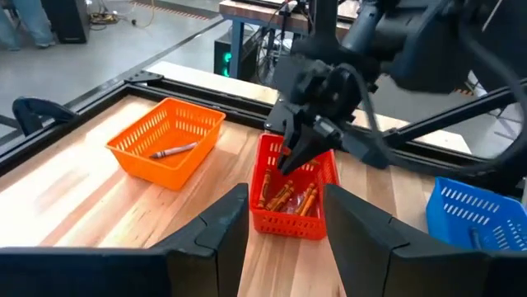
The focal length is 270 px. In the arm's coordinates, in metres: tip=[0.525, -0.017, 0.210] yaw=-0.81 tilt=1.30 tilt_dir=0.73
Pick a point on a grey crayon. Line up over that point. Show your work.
Grey crayon: at (171, 152)
Going straight down, the gripper lands: below the image
Offset right in the image ≈ -0.139 m
Offset up in the image ≈ 0.269 m
Image right, in the arm's axes = (cos(yaw), sin(yaw)) = (cos(-0.81), sin(-0.81)) = (0.689, -0.724)
Image up, in the arm's axes = (-sin(yaw), cos(yaw)) = (0.724, 0.689)
Move = offset right × image right + offset up × image up = -0.139 × (0.689, -0.724) + 0.269 × (0.724, 0.689) = (0.099, 0.286) m
Goal = tip + move = (0.525, -0.017) + (0.099, 0.286) = (0.624, 0.269) m
Distance to move = √(0.099² + 0.286²) = 0.303 m
Lined up already (within 0.02 m)? 0.303 ≥ 0.02, so no
